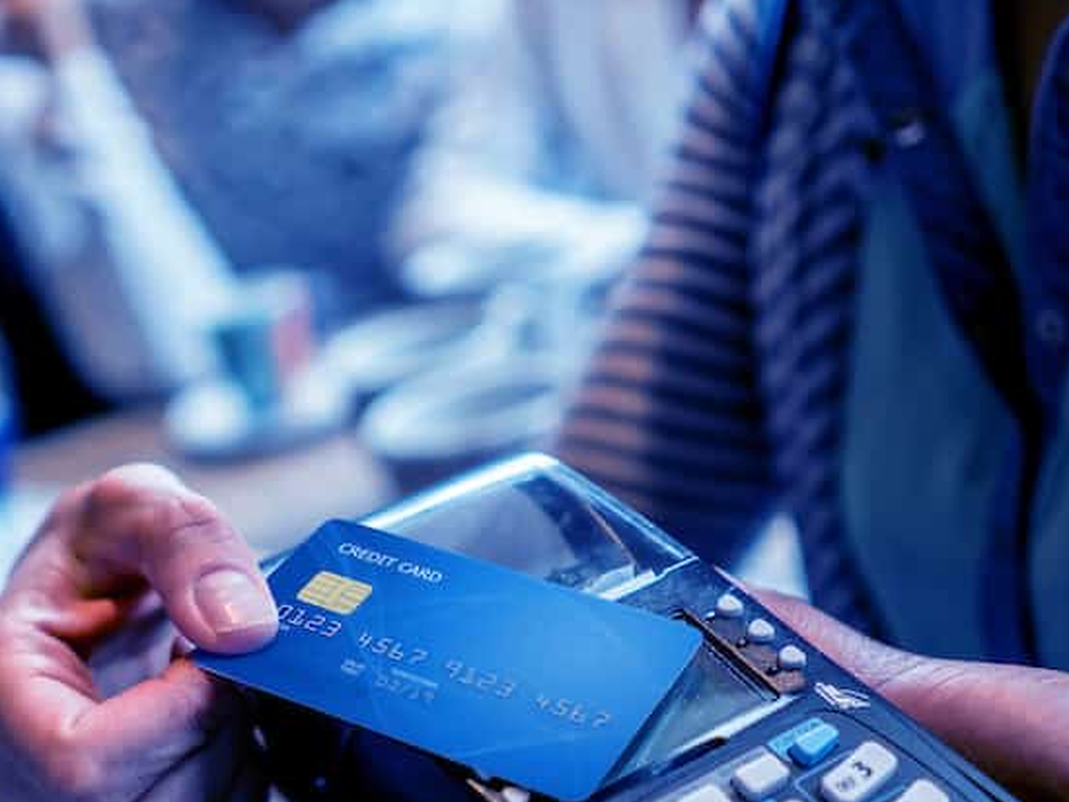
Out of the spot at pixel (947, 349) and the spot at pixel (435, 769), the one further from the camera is the spot at pixel (947, 349).
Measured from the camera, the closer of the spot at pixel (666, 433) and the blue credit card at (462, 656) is the blue credit card at (462, 656).
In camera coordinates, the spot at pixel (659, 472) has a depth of eighteen inches.
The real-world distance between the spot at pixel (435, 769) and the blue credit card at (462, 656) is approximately one inch.
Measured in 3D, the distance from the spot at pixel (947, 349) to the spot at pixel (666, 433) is three inches.
